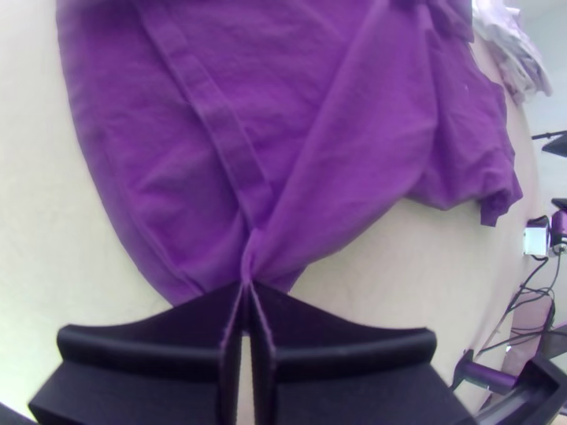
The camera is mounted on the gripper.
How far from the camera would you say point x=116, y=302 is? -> Looking through the camera, point x=116, y=302 is about 11.7 cm away.
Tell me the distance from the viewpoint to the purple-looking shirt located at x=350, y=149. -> The z-distance from the camera to the purple-looking shirt located at x=350, y=149 is 16.4 cm.
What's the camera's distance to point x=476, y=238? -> Point x=476, y=238 has a depth from the camera of 26.7 cm.
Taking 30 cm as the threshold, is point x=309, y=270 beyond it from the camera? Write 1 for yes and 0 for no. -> 0
